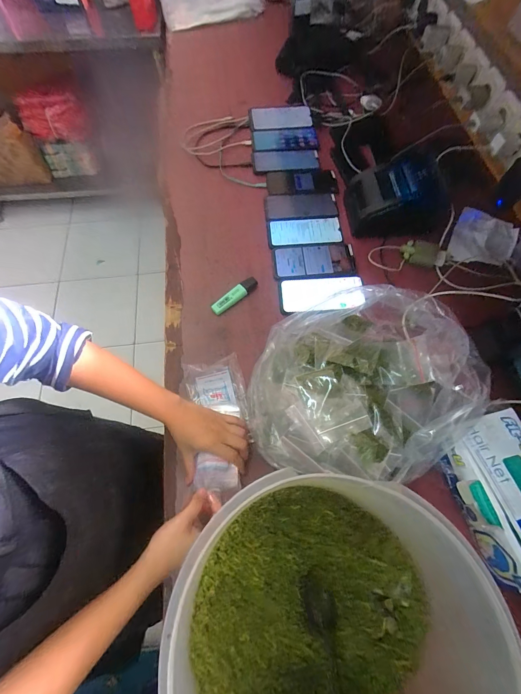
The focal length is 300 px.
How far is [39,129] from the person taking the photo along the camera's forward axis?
54.43 inches

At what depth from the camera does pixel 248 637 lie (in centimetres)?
27.8

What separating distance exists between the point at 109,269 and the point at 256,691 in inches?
64.21

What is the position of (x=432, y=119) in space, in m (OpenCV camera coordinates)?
(0.393, -0.521, 0.677)

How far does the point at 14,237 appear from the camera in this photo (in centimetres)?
166.8

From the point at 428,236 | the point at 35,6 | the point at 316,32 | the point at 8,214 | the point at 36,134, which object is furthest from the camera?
the point at 8,214

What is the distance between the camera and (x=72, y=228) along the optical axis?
1603mm

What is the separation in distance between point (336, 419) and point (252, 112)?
807 mm

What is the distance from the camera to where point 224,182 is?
0.72 m

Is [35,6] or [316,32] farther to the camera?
[35,6]

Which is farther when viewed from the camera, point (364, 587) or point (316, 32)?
point (316, 32)

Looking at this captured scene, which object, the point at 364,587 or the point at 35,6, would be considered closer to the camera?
the point at 364,587

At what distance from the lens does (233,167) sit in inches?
28.37

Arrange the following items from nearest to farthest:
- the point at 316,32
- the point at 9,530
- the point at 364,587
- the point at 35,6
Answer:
1. the point at 9,530
2. the point at 364,587
3. the point at 316,32
4. the point at 35,6

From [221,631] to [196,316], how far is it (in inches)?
17.89

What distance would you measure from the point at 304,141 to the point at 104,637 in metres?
0.96

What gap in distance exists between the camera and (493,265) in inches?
23.08

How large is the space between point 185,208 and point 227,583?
726 mm

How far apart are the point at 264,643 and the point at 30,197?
1999 millimetres

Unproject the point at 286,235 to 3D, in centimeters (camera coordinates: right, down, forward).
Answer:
(5.6, -24.3, 64.5)

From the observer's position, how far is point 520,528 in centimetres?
36.4

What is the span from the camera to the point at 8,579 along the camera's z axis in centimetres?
28.1

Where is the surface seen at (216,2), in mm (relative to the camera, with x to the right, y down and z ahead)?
(-135, -1054, 906)
